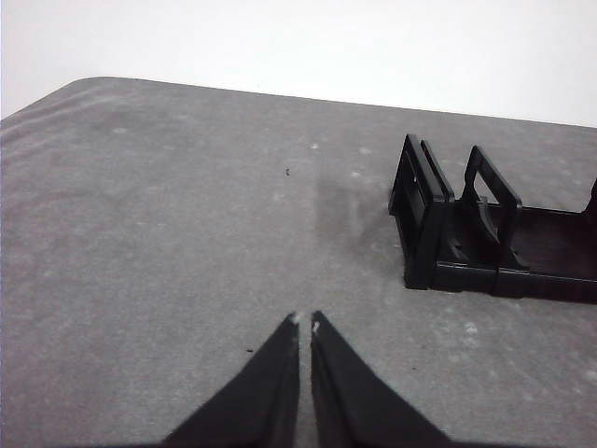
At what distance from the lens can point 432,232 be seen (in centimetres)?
30.1

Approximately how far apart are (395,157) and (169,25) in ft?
1.377

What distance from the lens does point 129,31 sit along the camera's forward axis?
0.676 m

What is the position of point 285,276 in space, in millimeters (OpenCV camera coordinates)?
(-15, 40, 322)

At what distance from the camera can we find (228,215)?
387 millimetres

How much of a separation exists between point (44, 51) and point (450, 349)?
763 millimetres

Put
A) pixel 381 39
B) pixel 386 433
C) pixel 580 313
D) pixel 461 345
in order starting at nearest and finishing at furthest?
pixel 386 433 < pixel 461 345 < pixel 580 313 < pixel 381 39

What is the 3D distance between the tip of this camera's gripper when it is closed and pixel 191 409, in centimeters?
13.6

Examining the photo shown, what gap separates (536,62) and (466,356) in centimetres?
58.8

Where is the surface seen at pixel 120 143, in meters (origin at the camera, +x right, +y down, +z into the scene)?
(-0.215, -0.095, 0.496)

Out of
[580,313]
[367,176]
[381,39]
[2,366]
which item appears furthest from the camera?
[381,39]

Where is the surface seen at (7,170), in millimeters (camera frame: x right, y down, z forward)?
(-293, -54, 419)

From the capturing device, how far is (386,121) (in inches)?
25.57

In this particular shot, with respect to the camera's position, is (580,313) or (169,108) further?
(169,108)

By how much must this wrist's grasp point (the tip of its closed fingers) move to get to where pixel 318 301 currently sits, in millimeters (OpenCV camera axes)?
(8, 25, 180)

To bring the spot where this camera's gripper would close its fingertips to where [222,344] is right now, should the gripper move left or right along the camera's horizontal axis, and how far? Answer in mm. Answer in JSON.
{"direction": "left", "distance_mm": 52}

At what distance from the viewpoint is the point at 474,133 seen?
25.18 inches

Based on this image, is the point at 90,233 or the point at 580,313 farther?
the point at 90,233

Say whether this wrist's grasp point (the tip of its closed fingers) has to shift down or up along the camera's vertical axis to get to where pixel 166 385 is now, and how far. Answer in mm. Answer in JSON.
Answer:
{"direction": "down", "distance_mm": 59}

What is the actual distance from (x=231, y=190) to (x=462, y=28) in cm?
47.1

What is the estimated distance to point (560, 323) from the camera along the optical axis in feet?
1.009

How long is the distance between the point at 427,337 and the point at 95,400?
202 millimetres

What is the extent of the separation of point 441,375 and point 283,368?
0.657 feet

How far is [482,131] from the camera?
0.652m

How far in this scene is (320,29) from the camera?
66.2 cm

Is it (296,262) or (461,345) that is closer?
(461,345)

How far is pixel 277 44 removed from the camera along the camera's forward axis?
676mm
